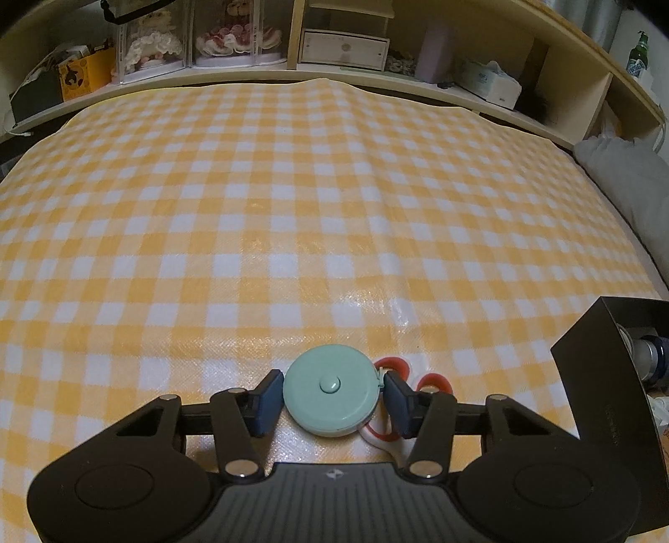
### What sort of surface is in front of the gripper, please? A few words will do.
A table with a cover

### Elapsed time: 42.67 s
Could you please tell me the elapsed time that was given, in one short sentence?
The elapsed time given is 42.67 s.

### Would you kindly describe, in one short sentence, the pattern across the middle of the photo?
It is a yellow and white checked gingham pattern.

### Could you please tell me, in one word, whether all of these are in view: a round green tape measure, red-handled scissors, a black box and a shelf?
Yes

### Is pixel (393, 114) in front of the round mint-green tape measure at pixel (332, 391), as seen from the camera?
no

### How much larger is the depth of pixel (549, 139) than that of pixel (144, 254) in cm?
30.2

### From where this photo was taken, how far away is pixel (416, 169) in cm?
31.1

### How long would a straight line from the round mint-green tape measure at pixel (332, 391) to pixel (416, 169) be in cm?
26.6

